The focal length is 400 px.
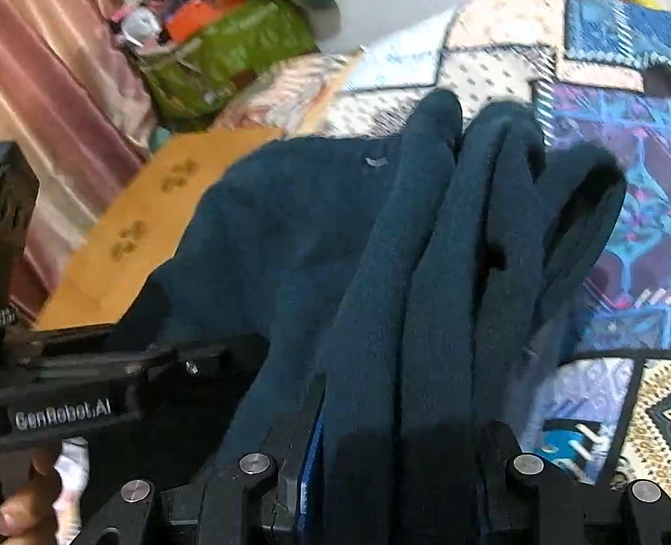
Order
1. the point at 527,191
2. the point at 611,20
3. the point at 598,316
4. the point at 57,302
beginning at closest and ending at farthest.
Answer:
1. the point at 527,191
2. the point at 598,316
3. the point at 611,20
4. the point at 57,302

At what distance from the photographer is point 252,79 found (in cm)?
93.9

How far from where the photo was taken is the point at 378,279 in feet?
0.315

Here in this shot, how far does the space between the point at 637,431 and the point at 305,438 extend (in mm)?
132

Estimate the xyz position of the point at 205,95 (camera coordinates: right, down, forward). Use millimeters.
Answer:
(-474, -623, 1266)

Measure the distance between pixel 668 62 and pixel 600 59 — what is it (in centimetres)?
7.0

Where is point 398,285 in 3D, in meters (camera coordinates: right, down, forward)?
(0.015, 0.003, 0.094)

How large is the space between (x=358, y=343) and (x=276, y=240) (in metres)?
0.073

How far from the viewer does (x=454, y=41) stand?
36.4 cm

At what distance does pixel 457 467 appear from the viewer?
7.2 cm

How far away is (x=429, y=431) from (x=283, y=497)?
0.107ft

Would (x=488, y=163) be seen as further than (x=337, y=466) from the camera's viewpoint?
Yes

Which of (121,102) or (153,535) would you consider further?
(121,102)

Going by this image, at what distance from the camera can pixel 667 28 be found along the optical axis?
24.2 centimetres

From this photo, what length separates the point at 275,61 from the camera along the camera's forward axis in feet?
4.007

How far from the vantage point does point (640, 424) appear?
11.5 centimetres

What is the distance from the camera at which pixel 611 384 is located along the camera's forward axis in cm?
13.7

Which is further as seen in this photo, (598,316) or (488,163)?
(598,316)

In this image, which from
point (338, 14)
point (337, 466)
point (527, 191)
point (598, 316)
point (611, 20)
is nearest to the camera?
point (337, 466)

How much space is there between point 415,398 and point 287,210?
0.317ft

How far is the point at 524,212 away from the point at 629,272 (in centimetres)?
13.8

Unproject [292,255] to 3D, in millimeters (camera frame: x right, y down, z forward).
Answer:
(-15, -6, 142)

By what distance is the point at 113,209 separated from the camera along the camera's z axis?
64.3cm
